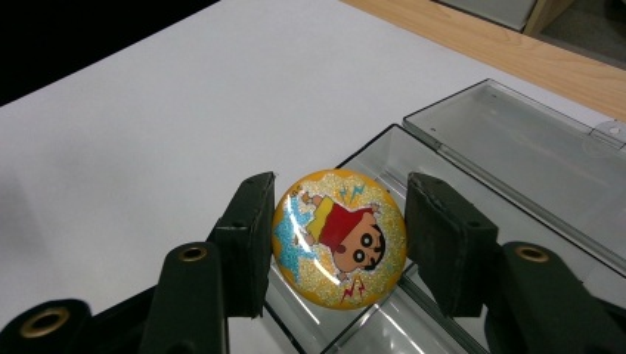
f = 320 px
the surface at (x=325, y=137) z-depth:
10 in
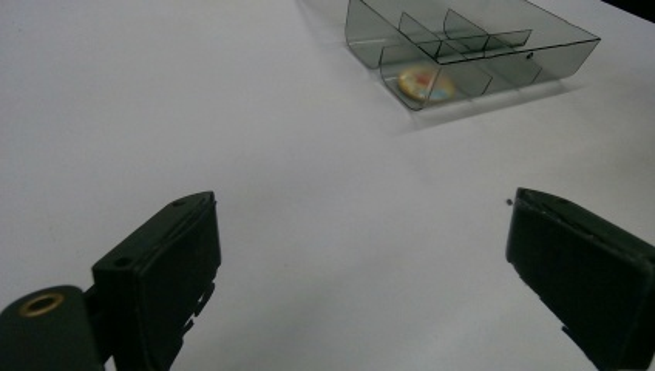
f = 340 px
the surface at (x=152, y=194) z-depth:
7 in
